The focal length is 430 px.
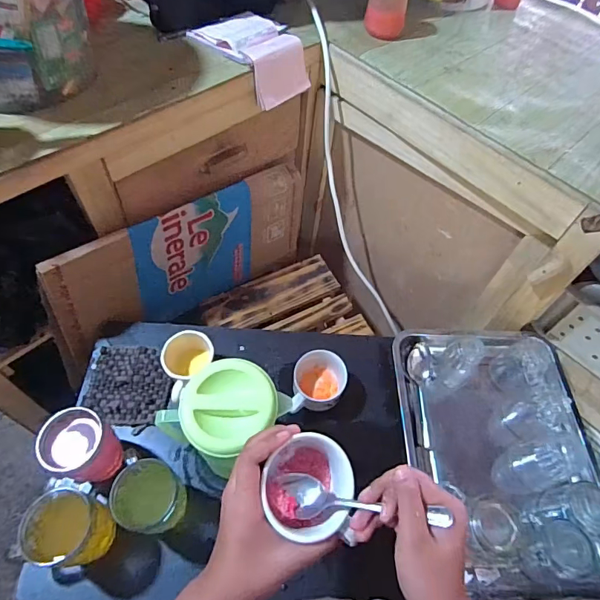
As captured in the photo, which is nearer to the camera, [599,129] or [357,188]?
[599,129]

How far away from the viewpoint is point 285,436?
1.330ft

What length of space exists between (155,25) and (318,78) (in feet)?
0.992

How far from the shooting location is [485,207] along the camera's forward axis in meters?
0.737

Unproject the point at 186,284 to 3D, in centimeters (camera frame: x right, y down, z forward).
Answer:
(-22.7, -3.3, 86.4)

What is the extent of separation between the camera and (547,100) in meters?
0.695

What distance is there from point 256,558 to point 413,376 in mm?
436

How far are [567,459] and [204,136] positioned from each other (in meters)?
0.752

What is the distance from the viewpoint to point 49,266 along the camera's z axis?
622 mm

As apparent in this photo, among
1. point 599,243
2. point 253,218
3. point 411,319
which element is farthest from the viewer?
point 411,319

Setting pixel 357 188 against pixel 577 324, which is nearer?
pixel 577 324

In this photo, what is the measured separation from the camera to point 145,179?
70.9cm

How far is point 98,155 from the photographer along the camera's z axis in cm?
61.3

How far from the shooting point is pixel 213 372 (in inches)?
20.38

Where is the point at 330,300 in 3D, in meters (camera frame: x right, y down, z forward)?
(0.069, -0.002, 0.962)

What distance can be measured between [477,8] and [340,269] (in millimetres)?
666

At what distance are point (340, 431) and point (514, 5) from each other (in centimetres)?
95.1

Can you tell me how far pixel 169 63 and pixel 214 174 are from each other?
0.651ft

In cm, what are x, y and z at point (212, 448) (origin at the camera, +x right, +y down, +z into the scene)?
(-9.6, 16.0, 48.8)

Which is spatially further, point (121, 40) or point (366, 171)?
point (366, 171)

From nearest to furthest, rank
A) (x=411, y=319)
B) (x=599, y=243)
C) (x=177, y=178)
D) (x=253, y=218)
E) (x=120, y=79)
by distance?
(x=599, y=243)
(x=120, y=79)
(x=177, y=178)
(x=253, y=218)
(x=411, y=319)

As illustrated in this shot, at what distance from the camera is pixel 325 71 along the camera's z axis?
77.3 centimetres

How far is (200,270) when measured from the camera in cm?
86.6
